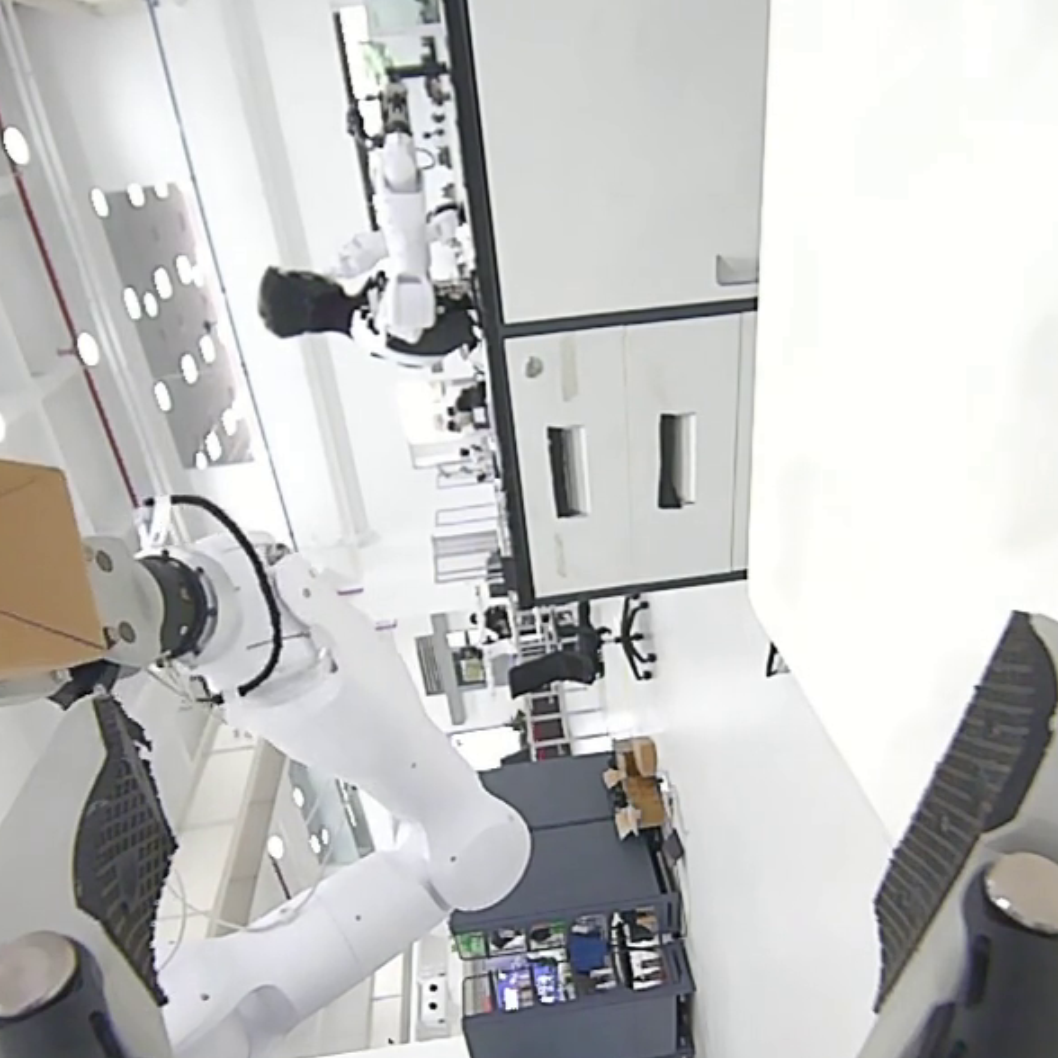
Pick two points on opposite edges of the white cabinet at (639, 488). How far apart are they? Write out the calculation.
Actual size ≈ 31.6 cm
Endpoints: (628, 324), (646, 584)
Size in pixels = sqrt((646 - 628)^2 + (584 - 324)^2) = 261 px
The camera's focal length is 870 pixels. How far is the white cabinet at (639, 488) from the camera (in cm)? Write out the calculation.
Distance from the camera = focal length * actual size / size in pixels = 870 * 31.6 / 261 = 105.3 cm
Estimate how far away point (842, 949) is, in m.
2.349
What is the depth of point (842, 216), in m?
0.518
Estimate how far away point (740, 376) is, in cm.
96.0
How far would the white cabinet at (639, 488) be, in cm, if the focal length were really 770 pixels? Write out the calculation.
Distance from the camera = focal length * actual size / size in pixels = 770 * 31.6 / 261 = 93.2 cm
